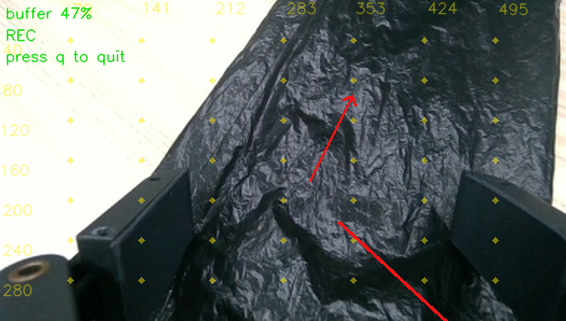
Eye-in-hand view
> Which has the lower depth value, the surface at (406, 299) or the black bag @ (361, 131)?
The surface at (406, 299).
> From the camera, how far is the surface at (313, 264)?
98 mm.
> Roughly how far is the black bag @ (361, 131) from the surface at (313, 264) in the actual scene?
52 mm.
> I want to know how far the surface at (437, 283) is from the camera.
96 mm.
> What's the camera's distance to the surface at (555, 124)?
120 mm.
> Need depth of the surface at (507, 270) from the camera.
69 mm.
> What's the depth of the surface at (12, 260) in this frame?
100 mm.
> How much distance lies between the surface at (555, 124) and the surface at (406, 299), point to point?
91 mm.
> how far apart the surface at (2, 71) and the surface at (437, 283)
187 mm.
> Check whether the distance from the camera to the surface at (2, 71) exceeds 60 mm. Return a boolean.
True
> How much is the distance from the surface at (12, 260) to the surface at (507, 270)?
137 mm.
